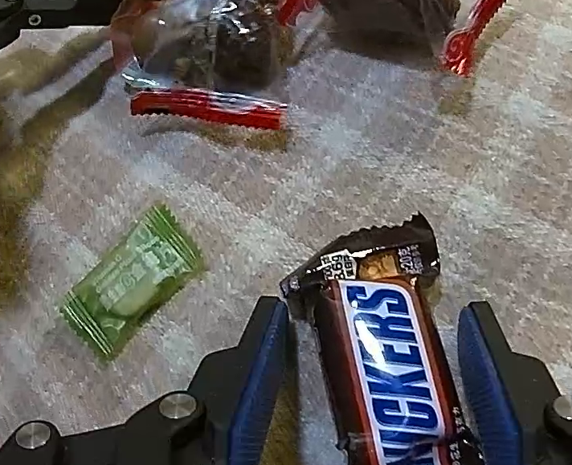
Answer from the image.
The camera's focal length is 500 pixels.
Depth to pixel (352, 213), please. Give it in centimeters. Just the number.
14.3
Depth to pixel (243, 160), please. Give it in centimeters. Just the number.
15.9
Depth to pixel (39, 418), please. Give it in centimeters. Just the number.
13.8
